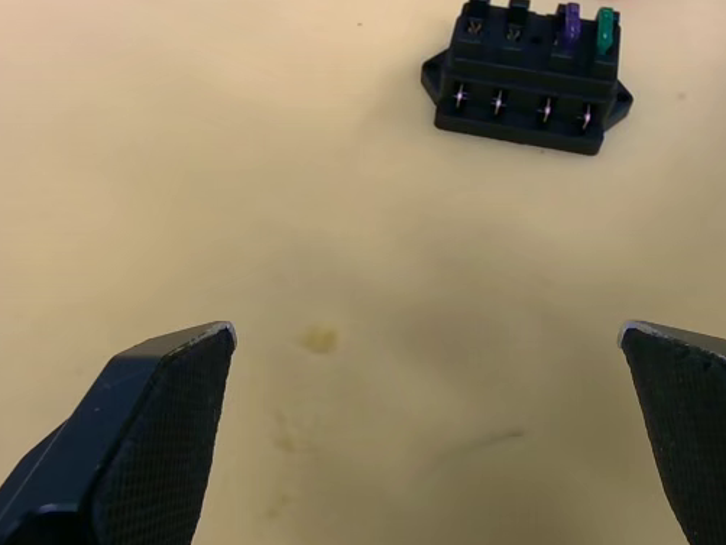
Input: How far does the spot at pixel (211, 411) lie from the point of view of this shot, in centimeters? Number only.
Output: 9.3
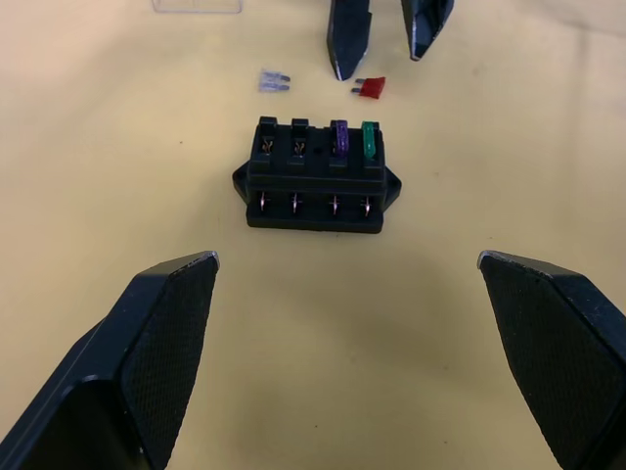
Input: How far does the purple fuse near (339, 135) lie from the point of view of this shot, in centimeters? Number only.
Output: 17.3
